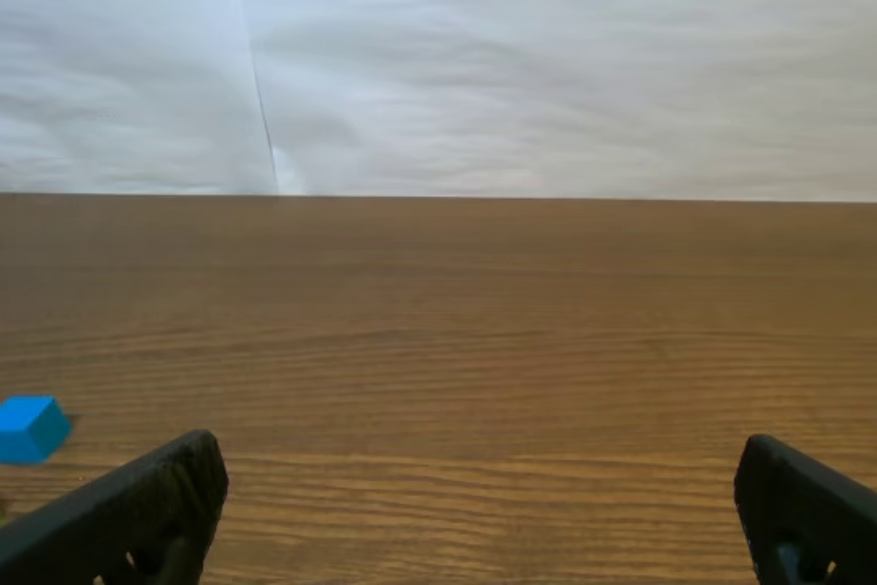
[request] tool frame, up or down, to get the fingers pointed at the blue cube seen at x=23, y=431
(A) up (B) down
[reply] B
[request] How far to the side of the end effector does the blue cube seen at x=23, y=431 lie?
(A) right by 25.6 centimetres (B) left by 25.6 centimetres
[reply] B
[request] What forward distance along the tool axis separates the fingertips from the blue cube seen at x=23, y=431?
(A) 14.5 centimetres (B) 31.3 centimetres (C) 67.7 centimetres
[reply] A
